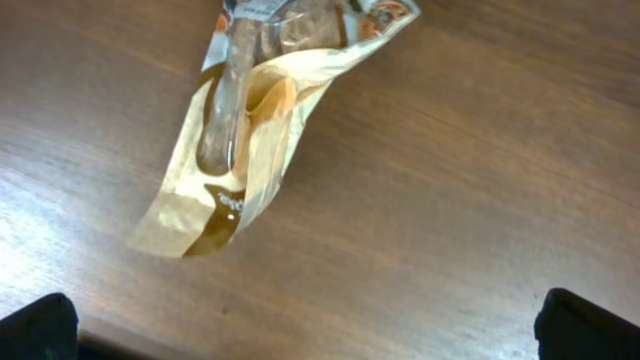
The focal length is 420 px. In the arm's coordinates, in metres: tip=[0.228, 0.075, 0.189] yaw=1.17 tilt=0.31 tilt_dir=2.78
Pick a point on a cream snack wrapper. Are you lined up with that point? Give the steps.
Cream snack wrapper: at (312, 16)
Spot straight below the gripper: (328, 174)
Offset right in the picture ≈ -0.009 m
Offset up in the picture ≈ 0.094 m
Picture right, in the arm's axes = (cos(yaw), sin(yaw)) = (cos(1.17), sin(1.17)) = (0.390, 0.921)
Picture up, in the arm's axes = (-sin(yaw), cos(yaw)) = (-0.921, 0.390)
Move = offset right × picture right + offset up × picture up = -0.009 × (0.390, 0.921) + 0.094 × (-0.921, 0.390) = (-0.090, 0.028) m
Goal = tip + move = (0.228, 0.075) + (-0.090, 0.028) = (0.138, 0.103) m
Length of the move = √((-0.090)² + 0.028²) = 0.094 m
Lined up (within 0.02 m)? 0.094 ≥ 0.02, so no
